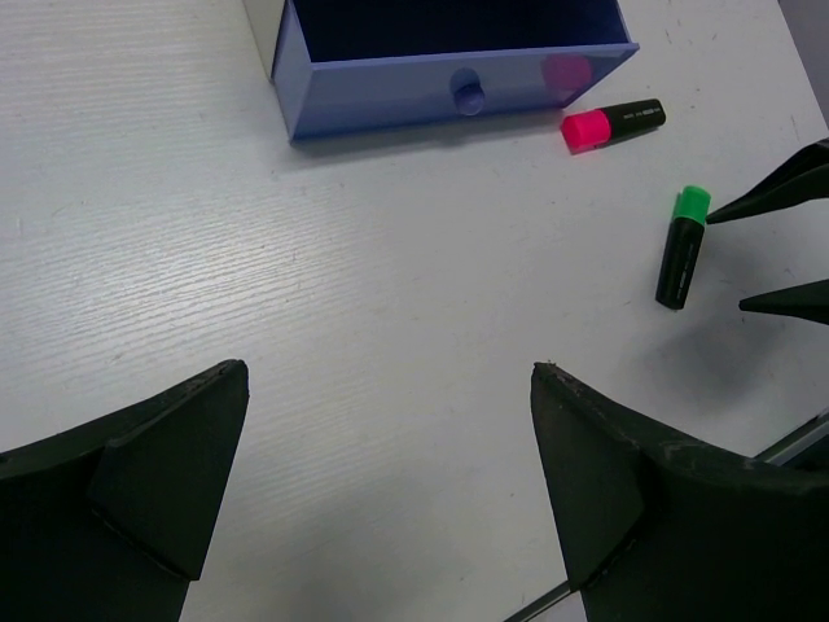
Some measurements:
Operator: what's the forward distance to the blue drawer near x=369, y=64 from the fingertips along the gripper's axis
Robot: 178 mm more.
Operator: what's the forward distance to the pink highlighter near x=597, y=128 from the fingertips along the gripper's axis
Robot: 275 mm more.
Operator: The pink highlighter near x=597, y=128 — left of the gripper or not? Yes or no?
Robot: No.
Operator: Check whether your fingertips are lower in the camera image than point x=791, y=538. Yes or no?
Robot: No.
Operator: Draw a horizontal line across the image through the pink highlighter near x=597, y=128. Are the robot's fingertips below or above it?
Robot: The robot's fingertips appear below the pink highlighter near x=597, y=128 in the image.
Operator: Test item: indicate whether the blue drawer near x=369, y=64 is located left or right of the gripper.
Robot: Pretty sure it's left.
